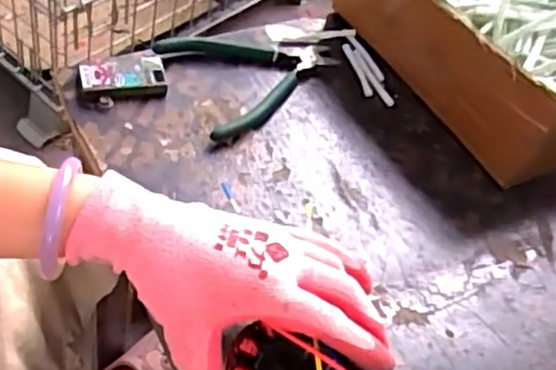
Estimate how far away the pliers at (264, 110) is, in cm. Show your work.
Edges: (151, 50), (327, 51)
Real span across the view ≈ 14.4 cm
Span in pixels = √((327 − 151)² + (51 − 50)²) = 176 px
Focal length ≈ 690 px
Distance = focal length × real span ÷ span in pixels = 690 × 14.4 ÷ 176 = 56.5 cm
